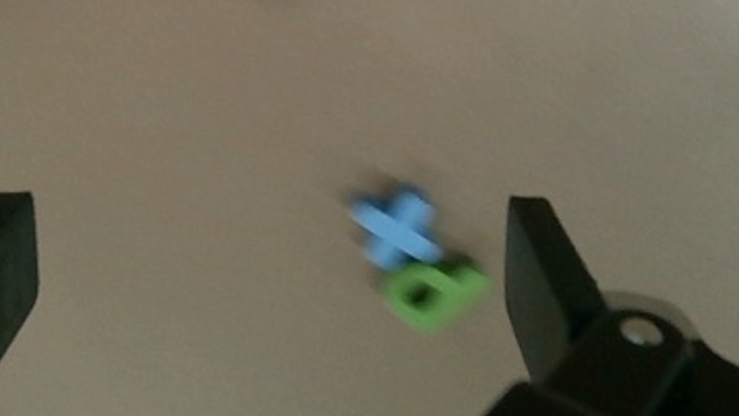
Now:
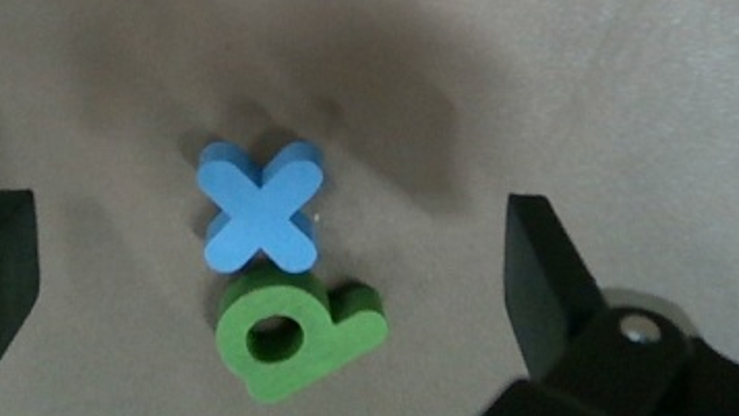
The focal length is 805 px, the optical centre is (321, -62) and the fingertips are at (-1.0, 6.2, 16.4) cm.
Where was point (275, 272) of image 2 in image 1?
[413, 260]
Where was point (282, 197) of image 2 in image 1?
[407, 220]
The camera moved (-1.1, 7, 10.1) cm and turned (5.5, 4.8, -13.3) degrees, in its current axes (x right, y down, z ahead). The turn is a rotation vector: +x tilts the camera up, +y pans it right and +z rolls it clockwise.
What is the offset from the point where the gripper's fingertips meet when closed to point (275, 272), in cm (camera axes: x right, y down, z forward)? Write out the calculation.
Same point in image 1: (413, 260)
Lens distortion: small
With the camera's turn undone = (413, 260) rotated by (-5.5, -4.8, 13.3) degrees = (259, 357)
Parallax in y = 357 - 272 = 85 px
Pixels from centre = 357 - (-62) = 419 px
Depth = (focal length × move down - pixels from centre × move ahead) / parallax = (805 × 7 - 419 × 10.1) / 85 = (5635 - 4231.9) / 85 = 1403.1 / 85 = 16.5 cm
Right of the camera = (x - centre x) × depth / focal length = (275 - 321) × 16.5 / 805 = -0.9 cm
Down from the camera = (y - centre y) × depth / focal length = (272 - (-62)) × 16.5 / 805 = 6.8 cm
From the fingertips = (right, down, depth) - fingertips = (-0.9, 6.8, 16.5) - (-1.0, 6.2, 16.4) = (0.1, 0.6, 0.1) cm
If I closed now, would that point be between the fingertips? yes
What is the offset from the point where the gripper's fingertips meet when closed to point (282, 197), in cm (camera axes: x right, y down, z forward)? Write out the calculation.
Same point in image 1: (407, 220)
Lens distortion: small
With the camera's turn undone = (407, 220) rotated by (-5.5, -4.8, 13.3) degrees = (263, 314)
Parallax in y = 314 - 197 = 117 px
Pixels from centre = 314 - (-62) = 376 px
Depth = (focal length × move down - pixels from centre × move ahead) / parallax = (805 × 7 - 376 × 10.1) / 117 = (5635 - 3797.6) / 117 = 1837.4 / 117 = 15.7 cm
Right of the camera = (x - centre x) × depth / focal length = (282 - 321) × 15.7 / 805 = -0.8 cm
Down from the camera = (y - centre y) × depth / focal length = (197 - (-62)) × 15.7 / 805 = 5.1 cm
From the fingertips = (right, down, depth) - fingertips = (-0.8, 5.1, 15.7) - (-1.0, 6.2, 16.4) = (0.2, -1.1, -0.7) cm
If I closed now, would that point be between the fingertips? maybe
